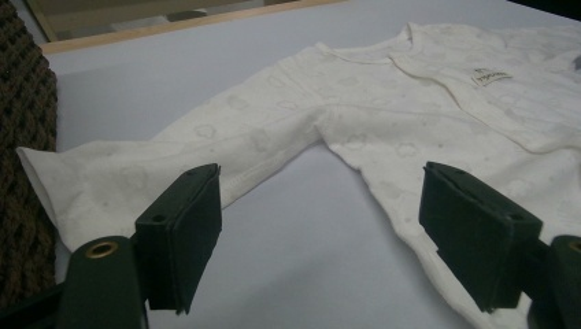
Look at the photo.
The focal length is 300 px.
Where along the depth axis is the romper seen at (x=411, y=117), counting from the camera? No need to be exact.
Answer: 202 millimeters.
The spot at (x=143, y=132) — depth? No need to be exact.
Answer: 213 millimeters.
how far the spot at (x=435, y=184) from the romper seen at (x=411, y=117)
No need to be exact.
Answer: 123 millimeters.
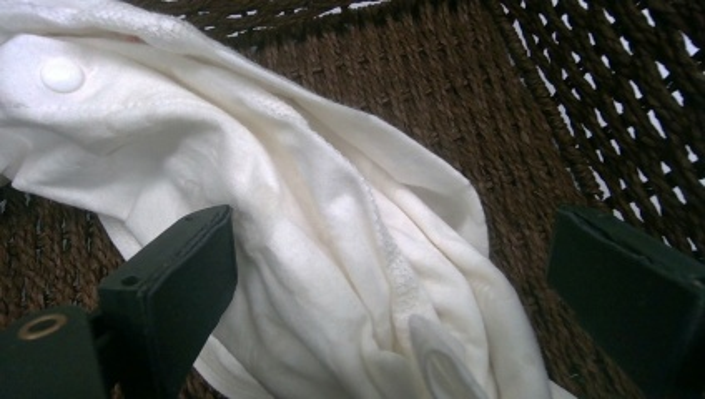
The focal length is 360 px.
Where along the depth axis is the basket seen at (x=466, y=92), counting from the camera? No need to be exact.
Answer: 168 millimeters.
The white cloth seen at (x=333, y=216) — depth? No need to be exact.
Answer: 83 millimeters.
how far the basket seen at (x=466, y=92) from the white cloth seen at (x=333, y=216)
No need to be exact.
Answer: 116 millimeters.
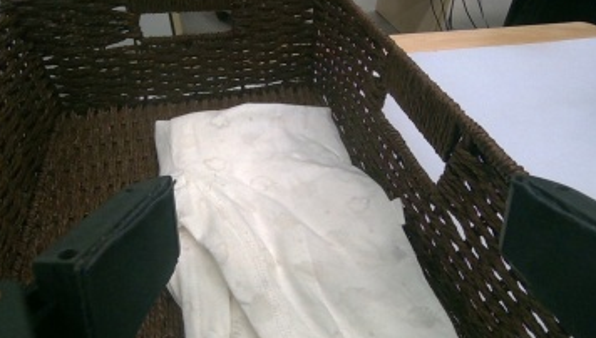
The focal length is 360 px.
Where along the depth axis is the spot at (x=578, y=268), counting from the camera? No need to be exact.
Answer: 71 millimeters.
The cloth seen at (x=298, y=236) — depth? No need to be exact.
Answer: 235 millimeters.
how far the basket wall seen at (x=441, y=126) from the spot at (x=146, y=0)
No need to be exact.
Answer: 257 millimeters.
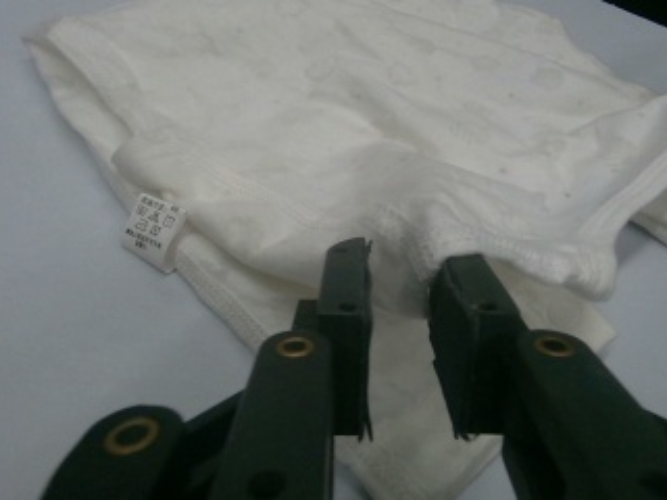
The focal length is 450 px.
Where along the depth axis is the small white printed care label seen at (x=155, y=230), counting from the camera? No need to be exact.
Answer: 144 millimeters.
The spot at (x=347, y=126) — depth? No need to be exact.
Answer: 192 millimeters.
how far the small white printed care label seen at (x=155, y=230) from the spot at (x=167, y=448)
No need to be exact.
Answer: 100 millimeters.
